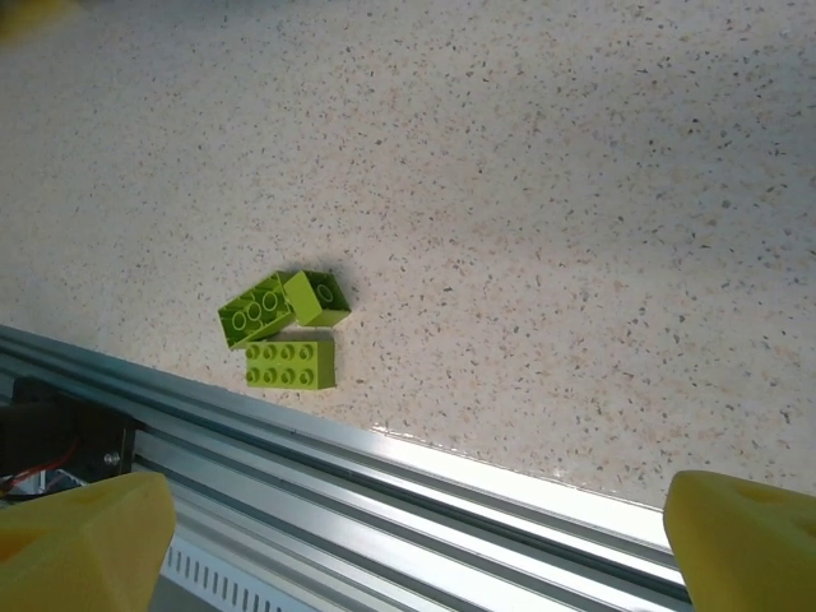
Along the image's vertical axis, the lego at 282,364 is displaced from the ribbed aluminium rail at 307,513 in this direction: up.
In the image, the sideways direction toward the lego at 282,364 for the gripper is left.
As seen in the photo, from the gripper the ribbed aluminium rail at 307,513 is off to the left.
